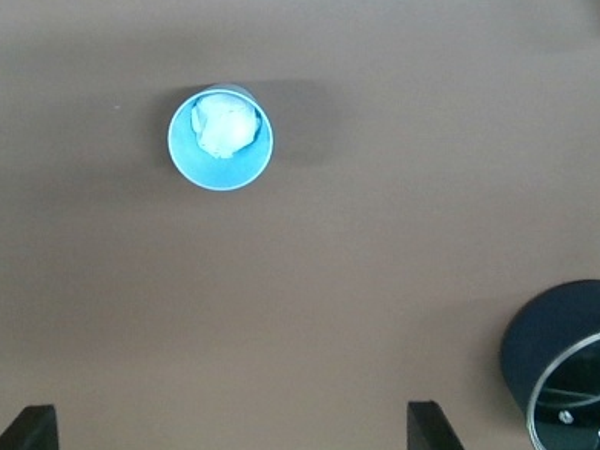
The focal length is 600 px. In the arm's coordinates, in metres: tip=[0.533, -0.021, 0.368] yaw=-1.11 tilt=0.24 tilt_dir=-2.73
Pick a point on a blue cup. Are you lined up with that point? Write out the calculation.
Blue cup: at (220, 175)
Where the gripper would land: (260, 122)
Gap right in the image ≈ -0.034 m
Gap up in the image ≈ -0.042 m
Image right, in the arm's axes = (cos(yaw), sin(yaw)) = (cos(-1.11), sin(-1.11)) = (0.445, -0.896)
Image up, in the arm's axes = (-sin(yaw), cos(yaw)) = (0.896, 0.445)
Move = gap right × image right + gap up × image up = -0.034 × (0.445, -0.896) + (-0.042) × (0.896, 0.445) = (-0.053, 0.012) m
Target = tip + move = (0.533, -0.021) + (-0.053, 0.012) = (0.480, -0.009) m
Length of the move = √((-0.053)² + 0.012²) = 0.054 m
Lined up (within 0.02 m)? 0.054 ≥ 0.02, so no
